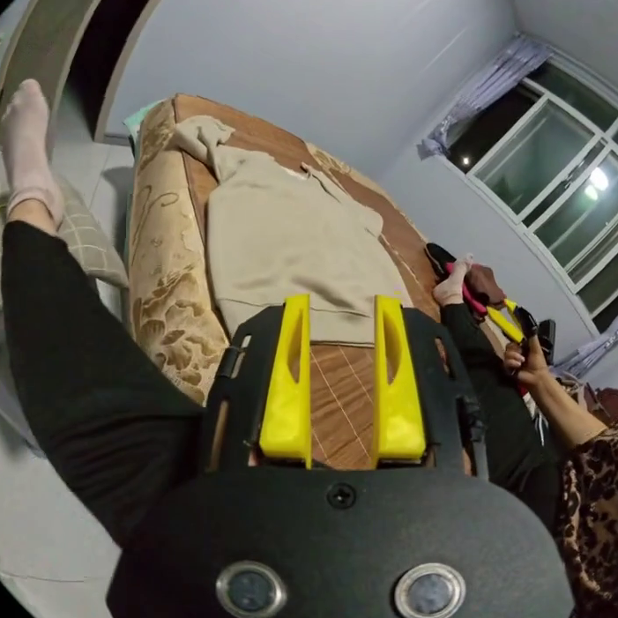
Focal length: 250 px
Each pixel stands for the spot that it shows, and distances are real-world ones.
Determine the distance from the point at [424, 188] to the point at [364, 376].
2.72 meters
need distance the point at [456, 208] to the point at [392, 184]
0.86 meters
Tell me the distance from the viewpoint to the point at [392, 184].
2.70 meters
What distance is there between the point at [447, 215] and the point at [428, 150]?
0.83 meters
